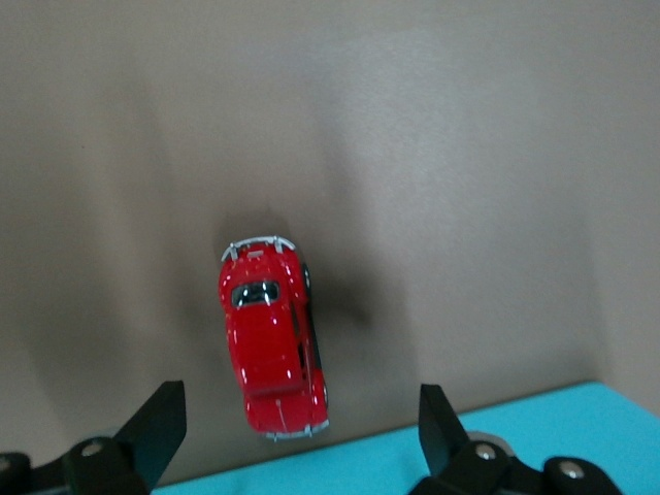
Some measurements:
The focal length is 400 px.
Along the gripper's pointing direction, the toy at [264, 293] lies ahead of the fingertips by 0.03 metres.
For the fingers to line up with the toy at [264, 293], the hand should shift 0.02 metres left.
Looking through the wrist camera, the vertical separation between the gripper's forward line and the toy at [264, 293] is 0.03 metres up.
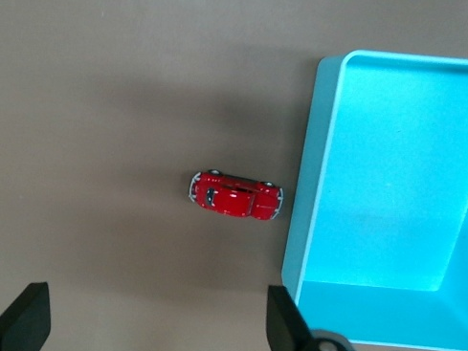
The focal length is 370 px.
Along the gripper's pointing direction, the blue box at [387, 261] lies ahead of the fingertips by 0.32 metres.
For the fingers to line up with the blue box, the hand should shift 0.29 metres right.
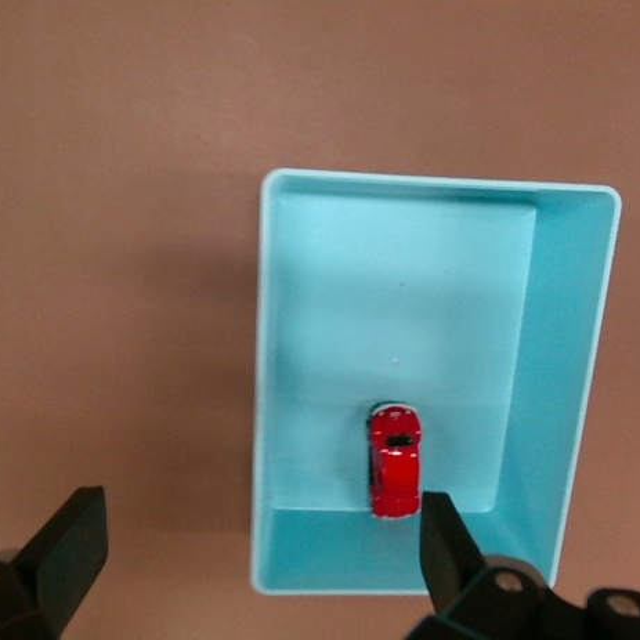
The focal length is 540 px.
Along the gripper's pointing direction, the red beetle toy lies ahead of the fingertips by 0.29 metres.
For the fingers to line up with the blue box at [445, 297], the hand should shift 0.14 metres right.
